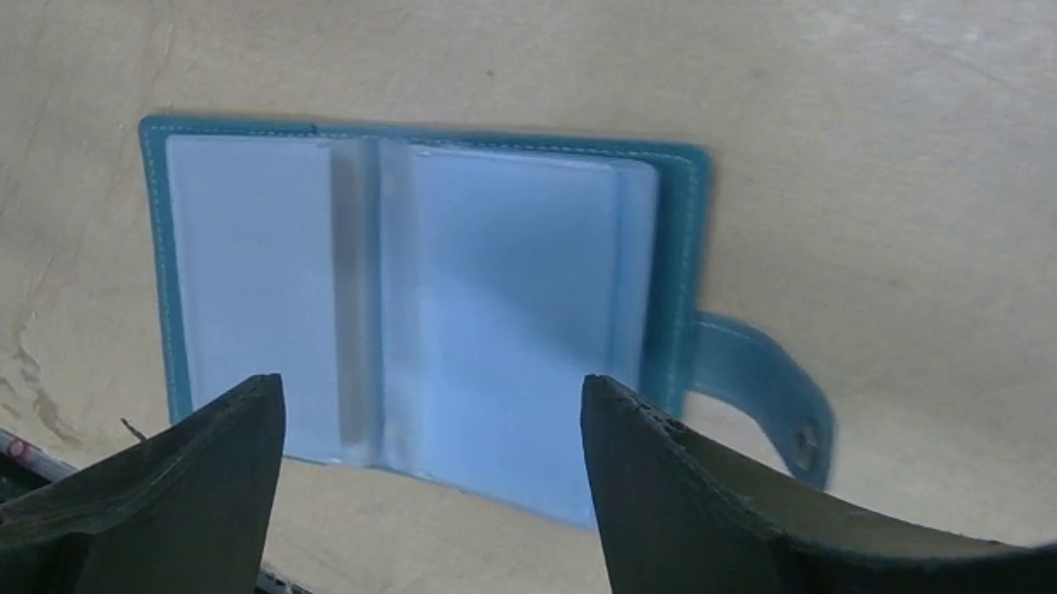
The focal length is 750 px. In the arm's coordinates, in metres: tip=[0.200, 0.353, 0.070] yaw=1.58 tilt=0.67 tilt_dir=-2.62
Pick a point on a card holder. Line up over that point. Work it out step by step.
Card holder: at (432, 271)
Spot straight below the gripper: (496, 330)
Gap right in the image ≈ -0.018 m
Gap up in the image ≈ 0.014 m
Image right, in the arm's axes = (cos(yaw), sin(yaw)) = (cos(1.58), sin(1.58)) = (-0.009, 1.000)
Image up, in the arm's axes = (-sin(yaw), cos(yaw)) = (-1.000, -0.009)
Move = gap right · image right + gap up · image up = -0.018 · (-0.009, 1.000) + 0.014 · (-1.000, -0.009) = (-0.014, -0.018) m
Target = tip + move = (0.200, 0.353) + (-0.014, -0.018) = (0.186, 0.335) m
Distance to move = √((-0.014)² + (-0.018)²) = 0.023 m
Lined up already (within 0.02 m)? 0.023 ≥ 0.02, so no
